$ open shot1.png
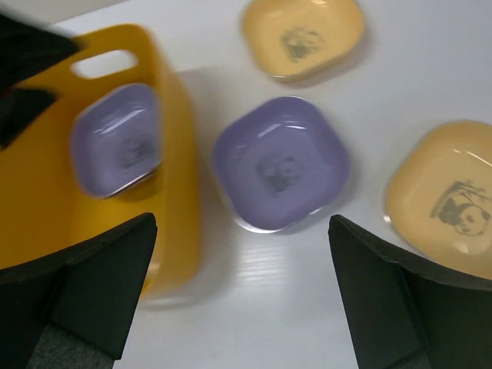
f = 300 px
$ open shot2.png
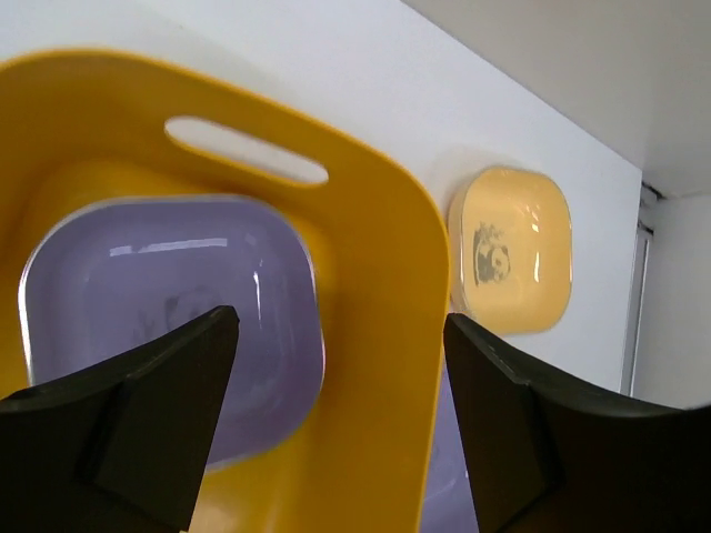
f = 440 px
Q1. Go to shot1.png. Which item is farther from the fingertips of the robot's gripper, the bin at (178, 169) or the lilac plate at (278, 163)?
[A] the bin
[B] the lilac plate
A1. B

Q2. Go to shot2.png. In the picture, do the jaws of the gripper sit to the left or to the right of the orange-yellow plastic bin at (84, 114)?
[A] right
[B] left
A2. A

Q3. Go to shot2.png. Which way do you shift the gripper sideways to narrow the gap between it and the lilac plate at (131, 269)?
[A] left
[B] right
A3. A

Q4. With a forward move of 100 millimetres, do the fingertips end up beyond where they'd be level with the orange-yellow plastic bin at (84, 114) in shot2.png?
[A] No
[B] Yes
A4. B

